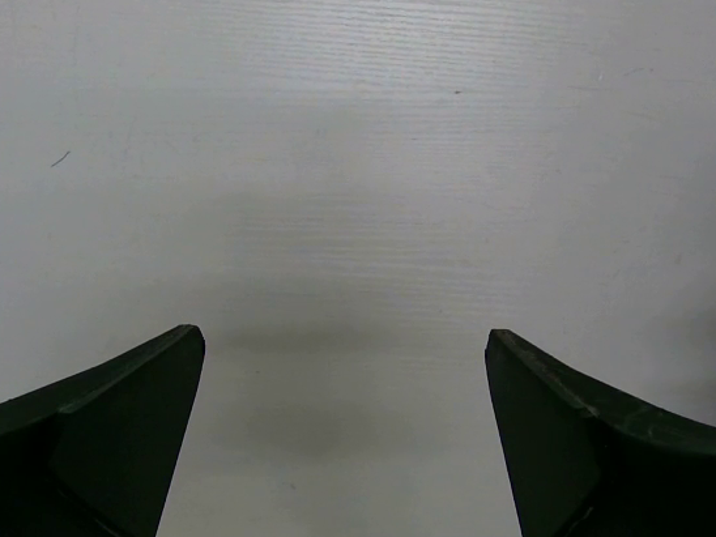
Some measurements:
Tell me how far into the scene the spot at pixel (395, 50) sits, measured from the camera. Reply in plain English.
11.0 inches, roughly.
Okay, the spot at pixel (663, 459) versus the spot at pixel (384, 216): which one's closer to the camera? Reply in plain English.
Going with the spot at pixel (663, 459).
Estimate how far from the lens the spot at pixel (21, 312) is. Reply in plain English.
Around 11.7 inches.
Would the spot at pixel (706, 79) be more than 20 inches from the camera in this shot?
Nope.
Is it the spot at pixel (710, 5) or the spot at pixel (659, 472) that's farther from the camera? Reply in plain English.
The spot at pixel (710, 5), it's more distant.
